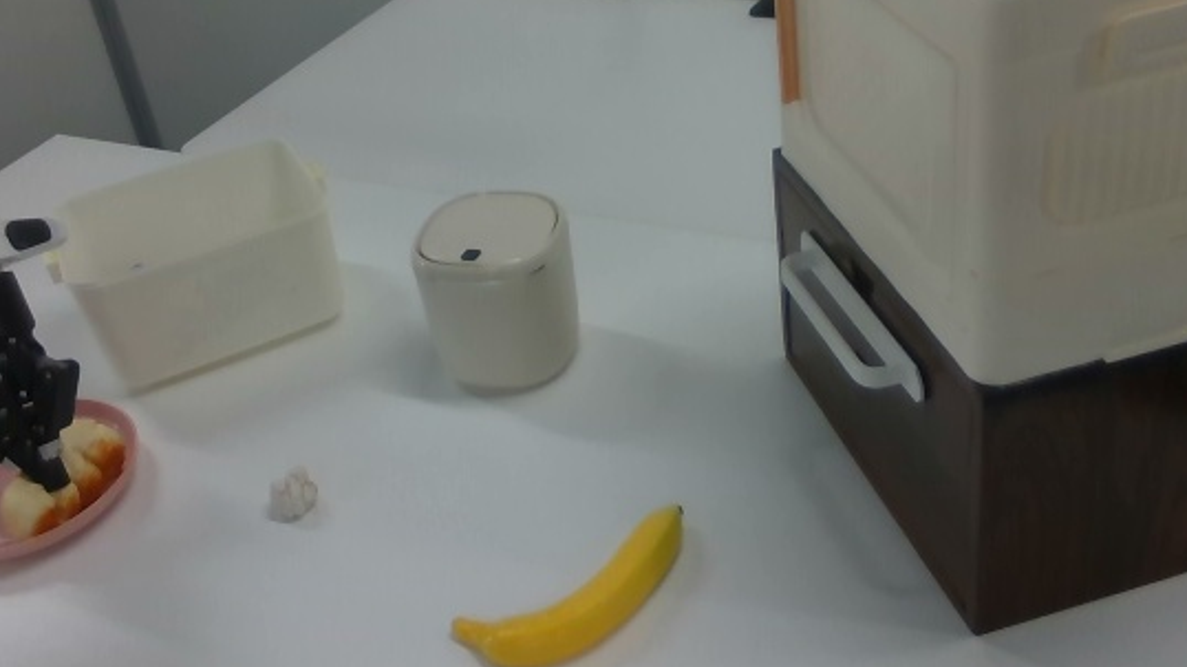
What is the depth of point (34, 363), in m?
1.063
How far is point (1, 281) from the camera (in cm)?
106.3
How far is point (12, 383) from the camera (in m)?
1.064
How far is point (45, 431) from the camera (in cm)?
106.7
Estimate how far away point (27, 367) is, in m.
1.062
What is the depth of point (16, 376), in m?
1.066
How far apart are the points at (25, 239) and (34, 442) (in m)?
0.163
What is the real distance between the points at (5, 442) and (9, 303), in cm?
11.5
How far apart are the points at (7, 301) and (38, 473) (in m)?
0.143
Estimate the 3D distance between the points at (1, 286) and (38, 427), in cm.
11.7
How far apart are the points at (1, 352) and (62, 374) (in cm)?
5.5
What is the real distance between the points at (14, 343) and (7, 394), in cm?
4.1
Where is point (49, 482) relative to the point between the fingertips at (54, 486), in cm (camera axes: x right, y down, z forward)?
0.2, -0.6, -1.4
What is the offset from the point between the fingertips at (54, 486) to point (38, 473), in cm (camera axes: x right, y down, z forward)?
-1.0, -1.2, -0.6
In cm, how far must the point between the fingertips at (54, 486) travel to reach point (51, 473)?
1.7
